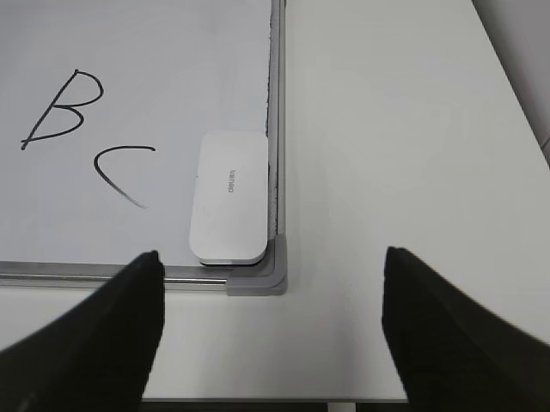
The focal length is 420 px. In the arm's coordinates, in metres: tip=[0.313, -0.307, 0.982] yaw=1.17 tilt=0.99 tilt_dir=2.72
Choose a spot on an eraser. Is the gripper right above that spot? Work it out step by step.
Eraser: pixel (229, 197)
Going straight down, the gripper lands at: (256, 383)
Error right in the image ≈ -0.025 m
Error up in the image ≈ 0.140 m
Image right, in the arm's axes = (cos(yaw), sin(yaw)) = (cos(1.17), sin(1.17)) = (0.390, 0.921)
Image up, in the arm's axes = (-sin(yaw), cos(yaw)) = (-0.921, 0.390)
Move = error right × image right + error up × image up = -0.025 × (0.390, 0.921) + 0.140 × (-0.921, 0.390) = (-0.139, 0.032) m
Target = tip + move = (0.313, -0.307) + (-0.139, 0.032) = (0.174, -0.275) m
Length of the move = √((-0.139)² + 0.032²) = 0.143 m
Lined up (within 0.02 m)? 0.143 ≥ 0.02, so no
